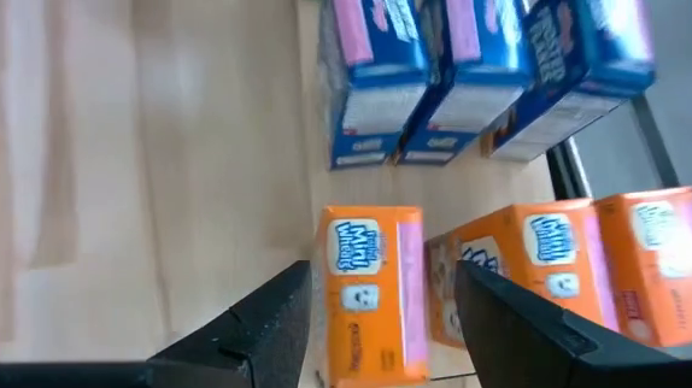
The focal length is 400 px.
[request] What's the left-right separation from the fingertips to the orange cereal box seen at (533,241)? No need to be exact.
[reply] 7 centimetres to the right
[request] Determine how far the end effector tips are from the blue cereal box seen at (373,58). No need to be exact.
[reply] 11 centimetres
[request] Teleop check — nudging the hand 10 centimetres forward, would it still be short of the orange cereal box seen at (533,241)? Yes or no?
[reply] no
